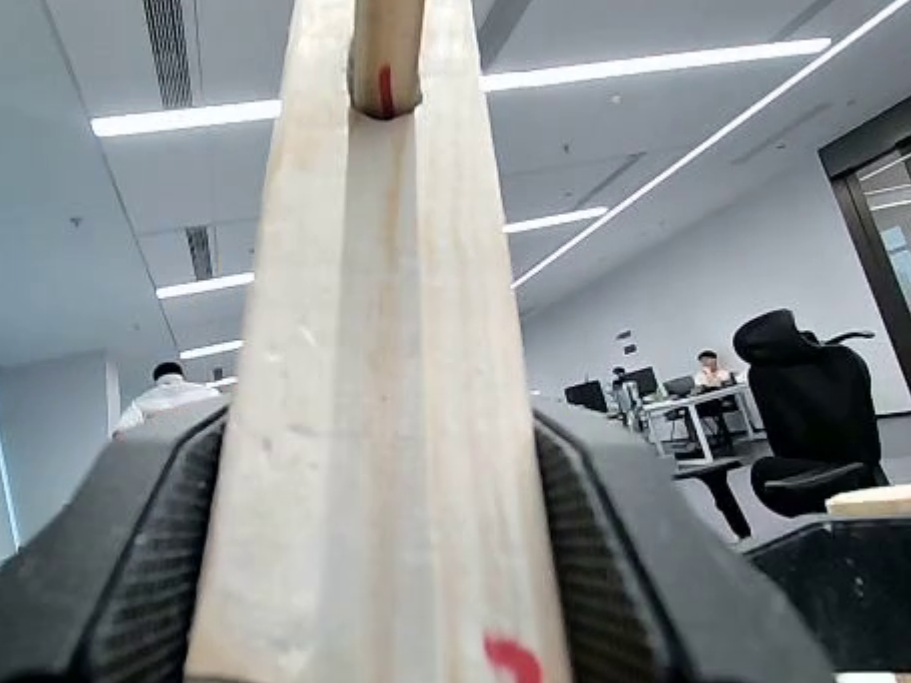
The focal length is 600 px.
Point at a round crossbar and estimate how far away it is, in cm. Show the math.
Pixel: (393, 1)
Edge pixels: (355, 6), (423, 9)
Apparent span = √((423 − 355)² + (9 − 6)²) = 68 px
True span ≈ 1.0 cm
Depth = focal length × true span ÷ apparent span = 600 × 1.0 ÷ 68 = 8.8 cm
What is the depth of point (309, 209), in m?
0.098
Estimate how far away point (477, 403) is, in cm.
7.8
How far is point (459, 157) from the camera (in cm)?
10.2
